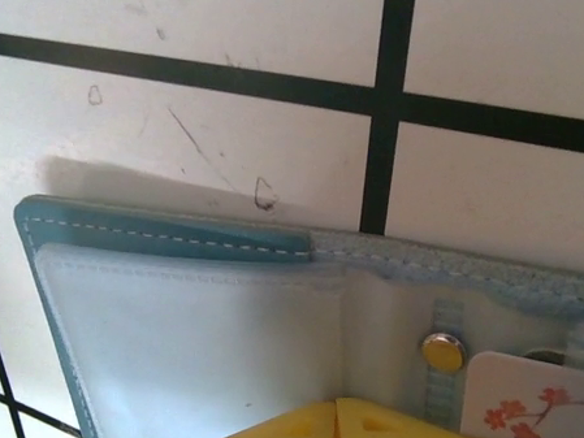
The small metal snap stud at column 441, row 351 appears at a camera distance of 7.5 cm.
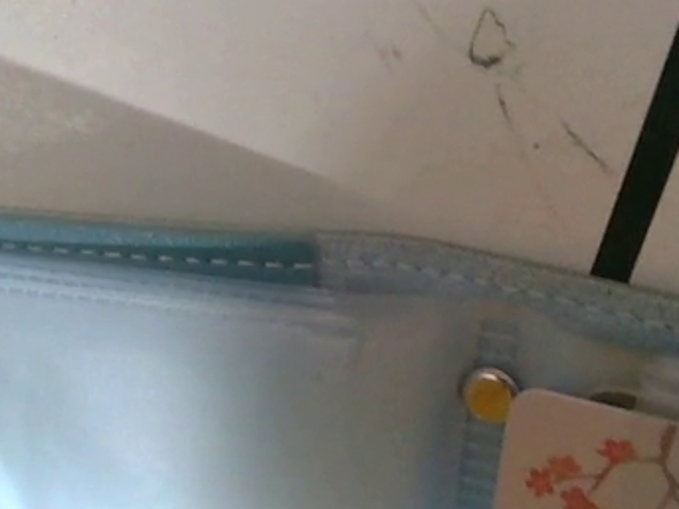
The small brass-coloured metal snap at column 485, row 391 appears at a camera distance of 8.5 cm.
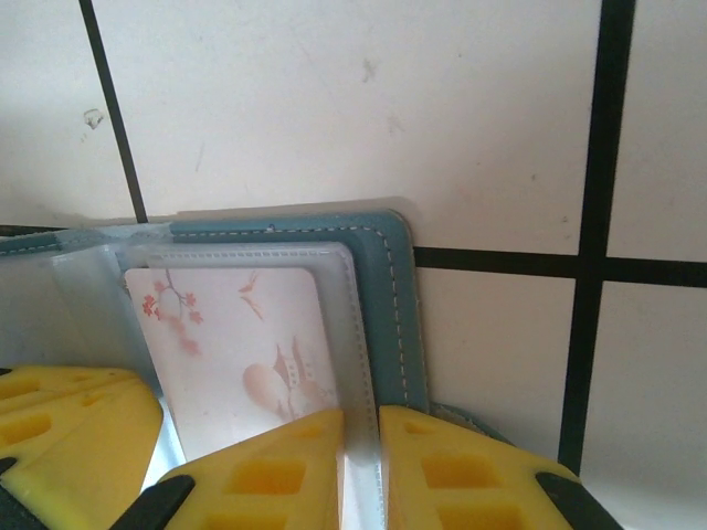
The stitched teal cover at column 392, row 298 appears at a camera distance of 8.2 cm.
